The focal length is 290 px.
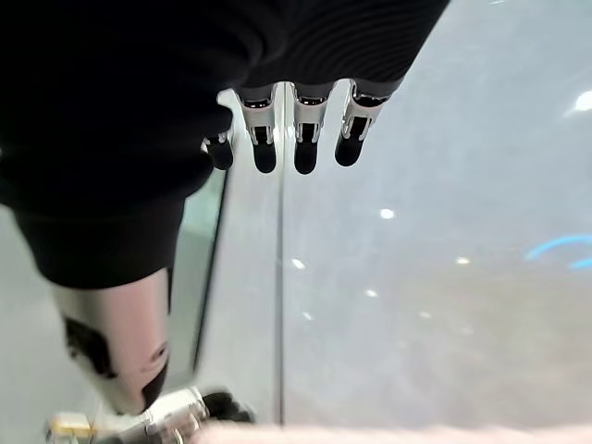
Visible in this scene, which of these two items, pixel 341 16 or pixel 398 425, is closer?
pixel 341 16

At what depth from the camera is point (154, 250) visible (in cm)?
6.4

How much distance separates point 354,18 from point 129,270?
0.073m

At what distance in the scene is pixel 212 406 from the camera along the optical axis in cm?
26.0

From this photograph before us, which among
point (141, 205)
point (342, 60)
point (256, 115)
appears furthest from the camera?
point (256, 115)

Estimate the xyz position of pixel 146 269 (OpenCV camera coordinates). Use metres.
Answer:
(-0.030, 0.008, 0.065)

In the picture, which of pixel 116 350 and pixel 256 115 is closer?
pixel 116 350

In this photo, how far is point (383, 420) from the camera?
0.712 feet

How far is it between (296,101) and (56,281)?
5.19 inches

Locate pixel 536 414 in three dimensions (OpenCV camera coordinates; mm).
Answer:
(137, 97, 154)

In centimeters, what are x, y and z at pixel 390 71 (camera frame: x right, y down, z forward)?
(3.1, -4.6, 8.3)

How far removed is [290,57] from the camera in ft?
0.245

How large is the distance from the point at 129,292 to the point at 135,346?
0.060 feet

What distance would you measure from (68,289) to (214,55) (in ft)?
0.181

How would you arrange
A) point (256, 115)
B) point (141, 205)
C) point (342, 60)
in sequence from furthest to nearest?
point (256, 115), point (342, 60), point (141, 205)

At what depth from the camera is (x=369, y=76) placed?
0.084 meters

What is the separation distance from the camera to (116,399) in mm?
82

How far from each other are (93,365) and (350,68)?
10.2 cm

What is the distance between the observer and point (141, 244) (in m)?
0.061

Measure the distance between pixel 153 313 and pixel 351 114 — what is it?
0.122 meters

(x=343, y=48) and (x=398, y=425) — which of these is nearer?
(x=343, y=48)

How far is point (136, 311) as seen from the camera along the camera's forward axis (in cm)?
6.9

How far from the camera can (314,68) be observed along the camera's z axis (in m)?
0.079
